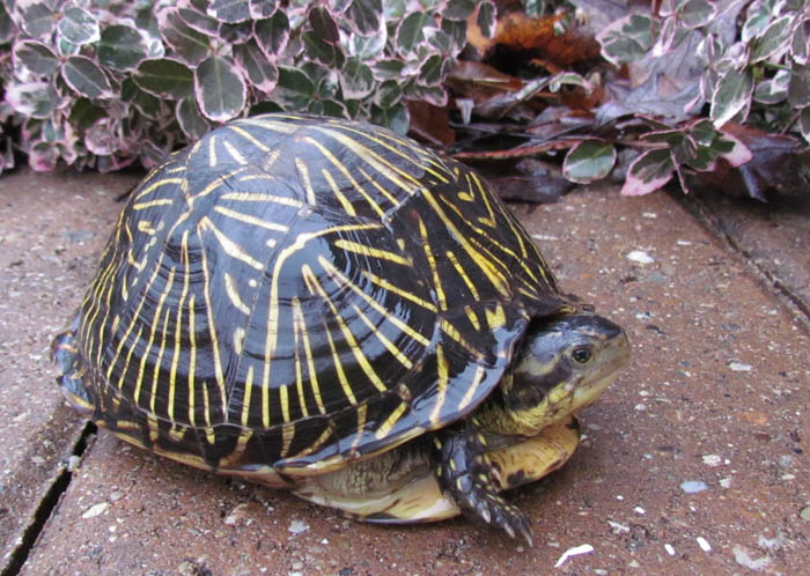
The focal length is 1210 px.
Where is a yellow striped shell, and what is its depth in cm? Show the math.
Position in the image: (302, 298)
Endpoints: (56, 351), (535, 250)
Span in pixels = √((535 - 56)² + (351 - 250)²) = 490 px
True span ≈ 12.5 cm
Depth = focal length × true span / span in pixels = 1210 × 12.5 / 490 = 30.9 cm
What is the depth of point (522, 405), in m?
0.31
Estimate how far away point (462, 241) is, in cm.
31.7
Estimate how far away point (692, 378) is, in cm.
36.9
